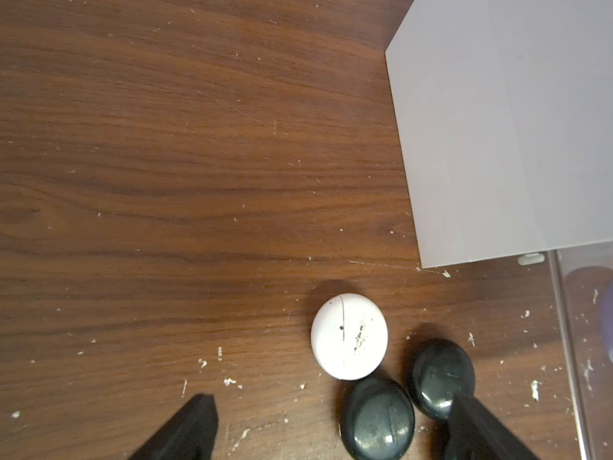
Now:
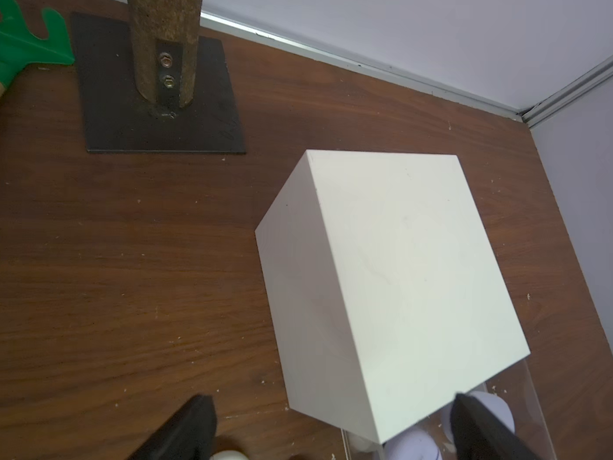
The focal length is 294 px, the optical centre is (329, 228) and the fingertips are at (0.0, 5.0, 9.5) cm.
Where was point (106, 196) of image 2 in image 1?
out of view
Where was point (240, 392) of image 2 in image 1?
[366, 238]
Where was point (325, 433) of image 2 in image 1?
[462, 307]
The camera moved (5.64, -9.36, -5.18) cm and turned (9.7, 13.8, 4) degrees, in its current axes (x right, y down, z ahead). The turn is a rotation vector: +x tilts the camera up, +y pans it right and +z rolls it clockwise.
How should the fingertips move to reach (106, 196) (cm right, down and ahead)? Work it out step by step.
In image 1: out of view, so can't triangulate
Estimated depth ≈ 26.0 cm
Right of the camera = (x - centre x) × depth / focal length = (106 - 329) × 26.0 / 294 = -19.7 cm
Down from the camera = (y - centre y) × depth / focal length = (196 - 228) × 26.0 / 294 = -2.8 cm
From the fingertips = (right, down, depth) - fingertips = (-19.7, -2.8, 26.0) - (0.0, 5.0, 9.5) = (-19.7, -7.8, 16.5) cm
If I closed now, would that point be between the fingertips? no
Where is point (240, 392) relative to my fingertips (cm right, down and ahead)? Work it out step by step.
In image 1: (366, 238)
Lens distortion: small, but non-square pixels can throw off triangulation
Estimated depth ≈ 26.2 cm
Right of the camera ≈ -7.9 cm
Down from the camera ≈ 13.6 cm
From the fingertips = (right, down, depth) - fingertips = (-7.9, 13.6, 26.2) - (0.0, 5.0, 9.5) = (-7.9, 8.6, 16.7) cm
If I closed now, would that point be between the fingertips? no
